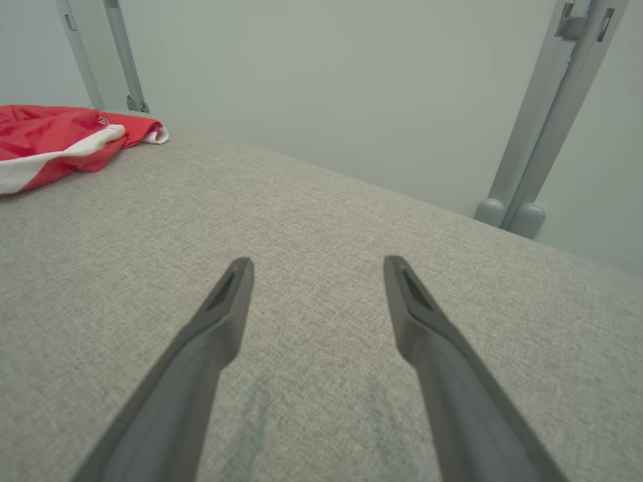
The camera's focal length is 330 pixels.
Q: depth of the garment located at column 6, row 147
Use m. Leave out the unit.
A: 0.254
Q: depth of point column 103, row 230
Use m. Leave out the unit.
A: 0.215
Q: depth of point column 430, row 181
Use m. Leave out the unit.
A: 0.566
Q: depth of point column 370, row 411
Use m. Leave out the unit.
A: 0.129
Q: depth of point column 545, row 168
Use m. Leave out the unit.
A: 0.476
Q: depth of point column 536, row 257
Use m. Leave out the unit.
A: 0.228
